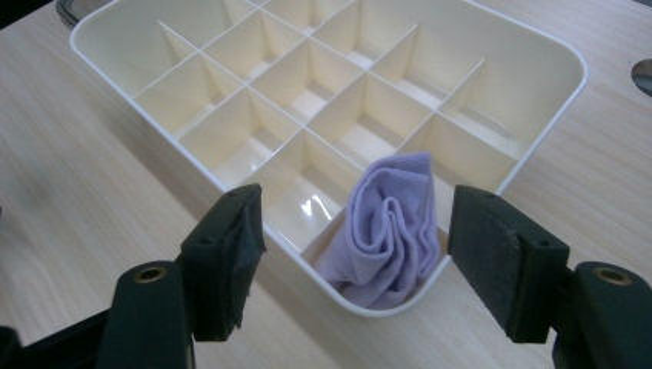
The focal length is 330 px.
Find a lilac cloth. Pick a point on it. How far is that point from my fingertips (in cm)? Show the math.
Where the fingertips would meet: at (351, 210), depth ≈ 11.2 cm
Lilac cloth: at (379, 257), depth ≈ 14.6 cm
Ahead = object depth − fingertip depth = 14.6 − 11.2 = 3.4 cm
Right of the fingertips ≈ 1.5 cm
Down from the fingertips ≈ 2.3 cm
Straight-line distance = √(ahead² + right² + down²) = √(3.4² + 1.5² + 2.3²) = 4.4 cm
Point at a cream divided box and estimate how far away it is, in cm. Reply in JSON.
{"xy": [291, 88], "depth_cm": 27.5}
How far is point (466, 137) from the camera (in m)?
0.207
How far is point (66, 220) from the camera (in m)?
0.252
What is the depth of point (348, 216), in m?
0.157
